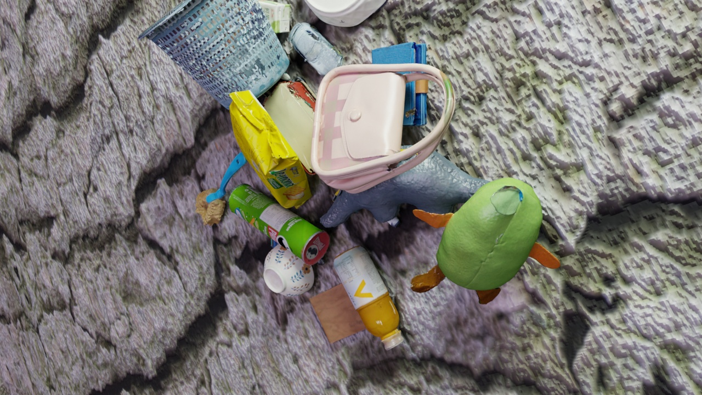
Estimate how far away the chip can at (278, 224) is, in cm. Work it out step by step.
Edge pixels: (229, 194), (325, 253)
Real size across the view ≈ 22.6 cm
Size in the image = √((325 - 229)² + (253 - 194)²) = 113 px
Focal length ≈ 500 px
Depth = focal length · real size / size in the image = 500 · 22.6 / 113 = 100.0 cm
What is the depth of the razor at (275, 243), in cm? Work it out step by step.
Edge pixels: (269, 242), (323, 263)
Real size across the view ≈ 11.7 cm
Size in the image = √((323 - 269)² + (263 - 242)²) = 58 px
Depth = focal length · real size / size in the image = 500 · 11.7 / 58 = 100.9 cm
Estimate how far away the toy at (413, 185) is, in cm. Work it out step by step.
Edge pixels: (324, 227), (462, 170)
Real size across the view ≈ 24.3 cm
Size in the image = √((462 - 324)² + (227 - 170)²) = 149 px
Depth = focal length · real size / size in the image = 500 · 24.3 / 149 = 81.5 cm
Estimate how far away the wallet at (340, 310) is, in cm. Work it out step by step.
Edge pixels: (325, 290), (348, 336)
Real size across the view ≈ 10.0 cm
Size in the image = √((348 - 325)² + (336 - 290)²) = 51 px
Depth = focal length · real size / size in the image = 500 · 10.0 / 51 = 98.0 cm
